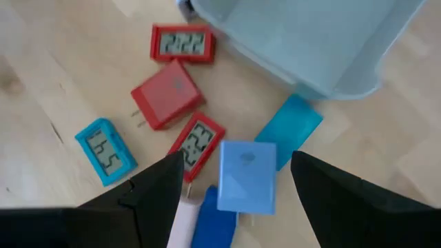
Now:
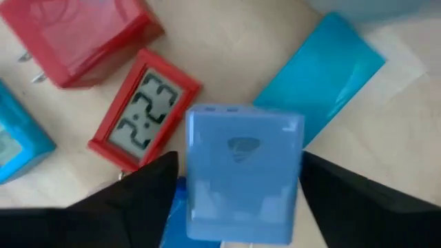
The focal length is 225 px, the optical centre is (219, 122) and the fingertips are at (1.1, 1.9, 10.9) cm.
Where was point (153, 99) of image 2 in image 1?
[199, 137]
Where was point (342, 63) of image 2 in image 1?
[300, 119]
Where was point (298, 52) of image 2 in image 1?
[277, 113]
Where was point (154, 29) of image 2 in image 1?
[202, 101]
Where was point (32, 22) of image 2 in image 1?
[145, 97]
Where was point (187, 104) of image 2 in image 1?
[218, 140]
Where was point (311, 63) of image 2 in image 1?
[284, 119]
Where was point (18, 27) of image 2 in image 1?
[139, 100]
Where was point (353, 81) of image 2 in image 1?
[306, 129]
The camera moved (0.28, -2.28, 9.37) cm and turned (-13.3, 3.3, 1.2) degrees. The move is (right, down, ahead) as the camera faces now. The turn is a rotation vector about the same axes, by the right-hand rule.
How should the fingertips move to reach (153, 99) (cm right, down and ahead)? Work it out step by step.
Same point in image 1: (199, 137)
Lens distortion: small
Without the rotation = (199, 137) rotated by (13.3, -3.3, -1.2) degrees = (185, 85)
Parallax in x = 185 - 153 = 32 px
Pixels from centre = 185 - 219 = -34 px
Depth = (focal length × move right - pixels from centre × move ahead) / parallax = (225 × 0.28 - (-34) × 9.37) / 32 = (63 - (-318.58)) / 32 = 381.58 / 32 = 11.9 cm
Right of the camera = (x - centre x) × depth / focal length = (153 - 219) × 11.9 / 225 = -3.5 cm
Down from the camera = (y - centre y) × depth / focal length = (99 - 122) × 11.9 / 225 = -1.2 cm
Offset = (right, down, depth) - fingertips = (-3.5, -1.2, 11.9) - (1.1, 1.9, 10.9) = (-4.6, -3.1, 1.0) cm
If I closed now, would that point be between the fingertips? no
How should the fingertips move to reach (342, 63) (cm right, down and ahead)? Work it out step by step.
Same point in image 1: (300, 119)
Lens distortion: small
Without the rotation = (300, 119) rotated by (13.3, -3.3, -1.2) degrees = (287, 65)
Parallax in x = 287 - 342 = -55 px
Pixels from centre = 287 - 219 = 68 px
Depth = (focal length × move right - pixels from centre × move ahead) / parallax = (225 × 0.28 - 68 × 9.37) / (-55) = (63 - 637.16) / (-55) = -574.16 / (-55) = 10.4 cm
Right of the camera = (x - centre x) × depth / focal length = (342 - 219) × 10.4 / 225 = 5.7 cm
Down from the camera = (y - centre y) × depth / focal length = (63 - 122) × 10.4 / 225 = -2.7 cm
Offset = (right, down, depth) - fingertips = (5.7, -2.7, 10.4) - (1.1, 1.9, 10.9) = (4.6, -4.6, -0.5) cm
If I closed now, would that point be between the fingertips? no
